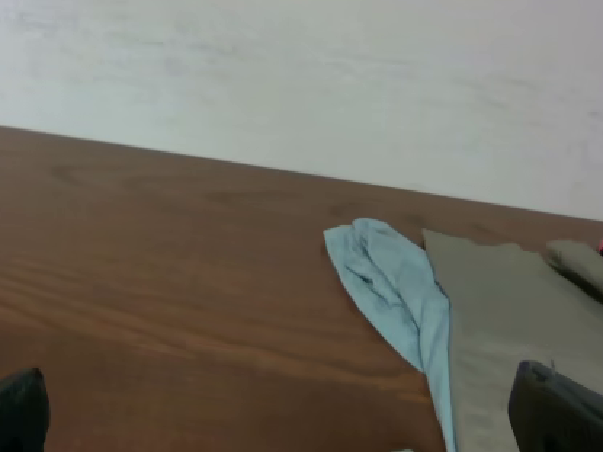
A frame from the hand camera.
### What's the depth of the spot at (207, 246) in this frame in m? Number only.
0.444

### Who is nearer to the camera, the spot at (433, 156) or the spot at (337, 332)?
spot at (337, 332)

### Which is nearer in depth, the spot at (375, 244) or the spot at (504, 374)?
spot at (504, 374)

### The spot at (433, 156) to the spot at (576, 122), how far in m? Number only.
0.160

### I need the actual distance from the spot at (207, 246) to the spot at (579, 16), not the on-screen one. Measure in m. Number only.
0.453

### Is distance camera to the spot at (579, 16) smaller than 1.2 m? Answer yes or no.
Yes.

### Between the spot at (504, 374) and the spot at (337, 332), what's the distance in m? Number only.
0.119

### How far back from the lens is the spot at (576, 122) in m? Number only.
0.559

